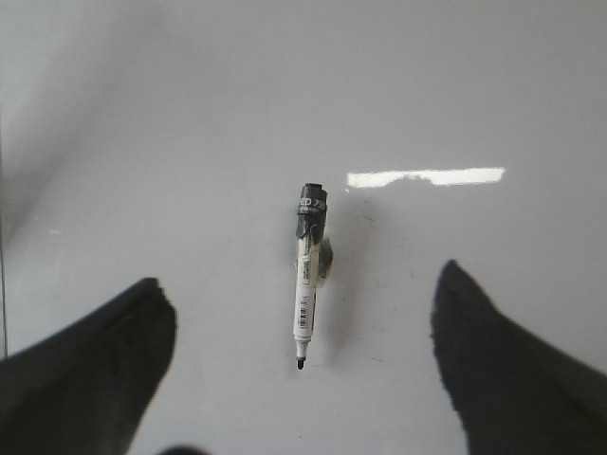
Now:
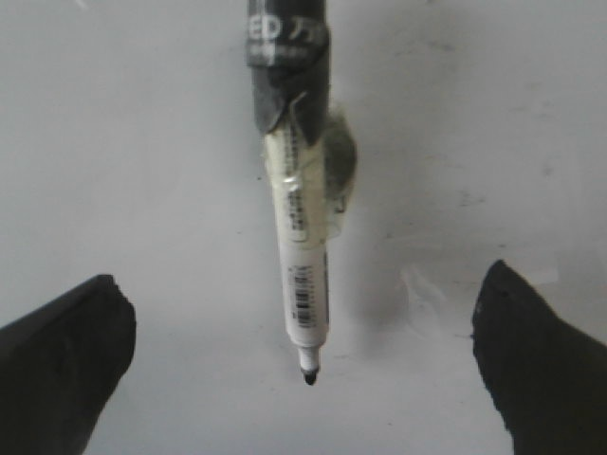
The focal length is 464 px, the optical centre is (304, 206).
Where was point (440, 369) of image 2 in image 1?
[366, 379]
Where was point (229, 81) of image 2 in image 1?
[285, 222]
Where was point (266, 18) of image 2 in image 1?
[306, 199]
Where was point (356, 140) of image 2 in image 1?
[333, 252]
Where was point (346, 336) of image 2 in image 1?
[319, 352]
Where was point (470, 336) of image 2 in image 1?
[381, 359]
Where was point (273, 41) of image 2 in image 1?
[308, 206]
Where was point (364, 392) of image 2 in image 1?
[325, 391]
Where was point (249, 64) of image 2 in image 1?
[298, 213]
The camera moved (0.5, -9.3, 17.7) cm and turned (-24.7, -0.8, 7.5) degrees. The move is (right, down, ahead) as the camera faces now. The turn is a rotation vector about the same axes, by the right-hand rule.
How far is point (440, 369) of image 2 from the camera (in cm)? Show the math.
Match in image 1: (366, 379)
Lens distortion: small
Without the rotation = (366, 379) rotated by (24.7, 0.8, -7.5) degrees = (377, 163)
Disparity in y = 163 − 369 = -206 px
Pixels from centre = 163 − 206 = -43 px
Depth = (focal length × move down − pixels from centre × move ahead) / disparity = (464 × (-9.3) − (-43) × 17.7) / (-206) = (-4315.2 − (-761.1)) / (-206) = -3554.1 / (-206) = 17.3 cm
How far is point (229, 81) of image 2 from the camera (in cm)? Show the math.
Match in image 1: (285, 222)
Lens distortion: small
Without the rotation = (285, 222) rotated by (24.7, 0.8, -7.5) degrees = (279, 15)
Disparity in y = 15 − 81 = -66 px
Pixels from centre = 15 − 206 = -191 px
Depth = (focal length × move down − pixels from centre × move ahead) / disparity = (464 × (-9.3) − (-191) × 17.7) / (-66) = (-4315.2 − (-3380.7)) / (-66) = -934.5 / (-66) = 14.2 cm
